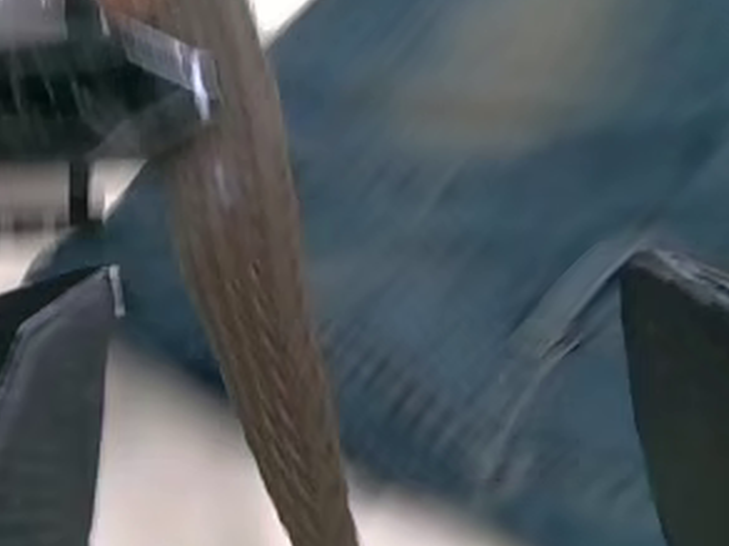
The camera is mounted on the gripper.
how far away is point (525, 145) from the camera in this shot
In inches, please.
15.5

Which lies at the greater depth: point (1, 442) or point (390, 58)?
point (390, 58)

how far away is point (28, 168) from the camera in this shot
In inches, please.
8.4

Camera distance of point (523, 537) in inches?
10.5

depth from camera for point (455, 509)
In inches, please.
10.9

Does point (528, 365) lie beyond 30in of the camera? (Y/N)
N.

